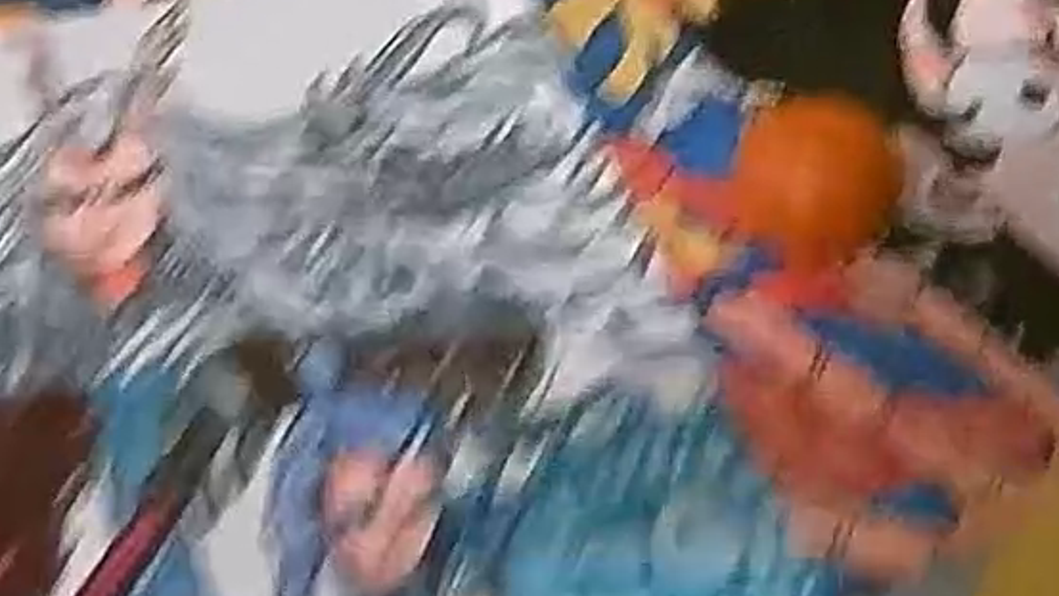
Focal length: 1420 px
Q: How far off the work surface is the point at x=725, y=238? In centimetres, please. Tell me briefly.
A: It's 0.0 centimeters up.
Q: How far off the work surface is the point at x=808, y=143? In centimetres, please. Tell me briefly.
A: It's 2.4 centimeters up.
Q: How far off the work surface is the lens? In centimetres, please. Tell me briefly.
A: It's 23.1 centimeters up.
